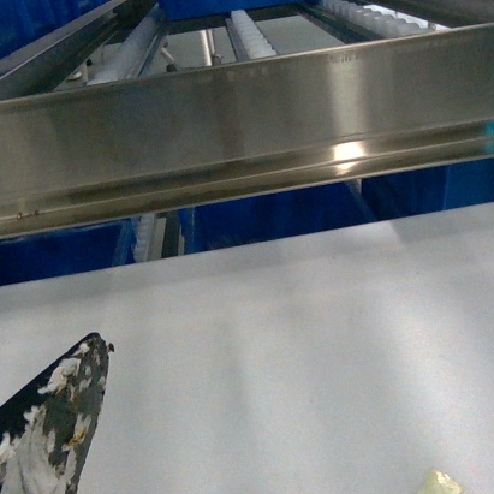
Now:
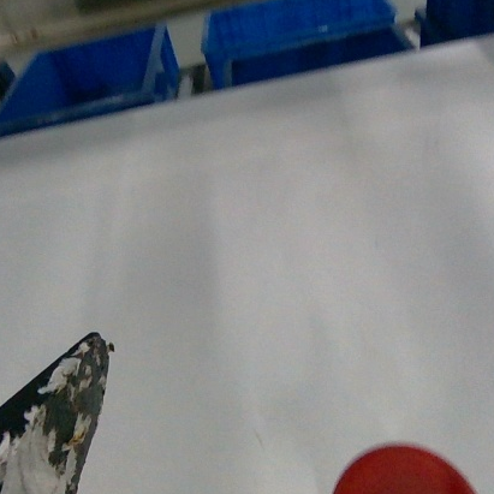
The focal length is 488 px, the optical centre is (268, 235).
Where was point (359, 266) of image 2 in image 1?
[295, 421]
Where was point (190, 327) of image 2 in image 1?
[153, 477]
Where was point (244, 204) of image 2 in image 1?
[202, 362]
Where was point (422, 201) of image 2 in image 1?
[346, 363]
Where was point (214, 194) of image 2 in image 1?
[177, 351]
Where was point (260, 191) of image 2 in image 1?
[216, 350]
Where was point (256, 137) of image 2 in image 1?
[214, 300]
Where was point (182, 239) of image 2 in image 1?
[148, 393]
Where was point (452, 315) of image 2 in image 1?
[366, 466]
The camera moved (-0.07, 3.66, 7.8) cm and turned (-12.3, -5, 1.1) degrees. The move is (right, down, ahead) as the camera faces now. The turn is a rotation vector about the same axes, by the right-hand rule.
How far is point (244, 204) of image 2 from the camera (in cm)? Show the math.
In image 1: (202, 362)
Lens distortion: small
With the camera's turn undone = (202, 362) rotated by (12.3, 5, -1.1) degrees = (248, 255)
Parallax in y = 255 - 204 = 51 px
Pixels from centre = 255 - 235 = 20 px
Depth = (focal length * move down - pixels from centre * move ahead) / parallax = (488 * 3.66 - 20 * 7.8) / 51 = (1786.08 - 156) / 51 = 1630.08 / 51 = 32.0 cm
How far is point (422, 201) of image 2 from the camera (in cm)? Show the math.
In image 1: (346, 363)
Lens distortion: small
With the camera's turn undone = (346, 363) rotated by (12.3, 5, -1.1) degrees = (389, 255)
Parallax in y = 255 - 201 = 54 px
Pixels from centre = 255 - 235 = 20 px
Depth = (focal length * move down - pixels from centre * move ahead) / parallax = (488 * 3.66 - 20 * 7.8) / 54 = (1786.08 - 156) / 54 = 1630.08 / 54 = 30.2 cm
